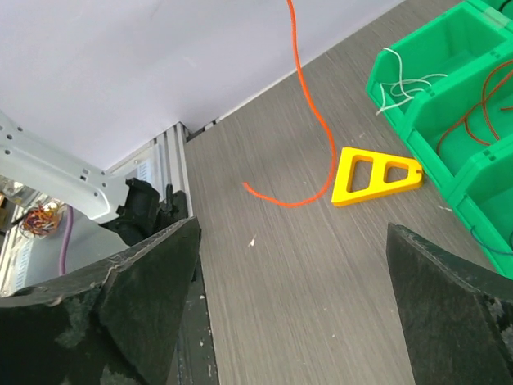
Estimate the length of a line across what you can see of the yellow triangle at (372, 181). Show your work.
Physical size ≈ 11.0 cm
Edge pixels: (336, 175), (411, 189)
Size in pixels = sqrt((411 - 336)^2 + (189 - 175)^2) = 76 px
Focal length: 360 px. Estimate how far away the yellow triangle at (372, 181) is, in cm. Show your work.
Distance from the camera = focal length * physical size / size in pixels = 360 * 11.0 / 76 = 52.1 cm
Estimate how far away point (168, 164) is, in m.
0.77
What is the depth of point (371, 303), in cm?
43.8
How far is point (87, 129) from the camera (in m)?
0.78
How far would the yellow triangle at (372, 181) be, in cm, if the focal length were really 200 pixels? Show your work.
Distance from the camera = focal length * physical size / size in pixels = 200 * 11.0 / 76 = 28.9 cm
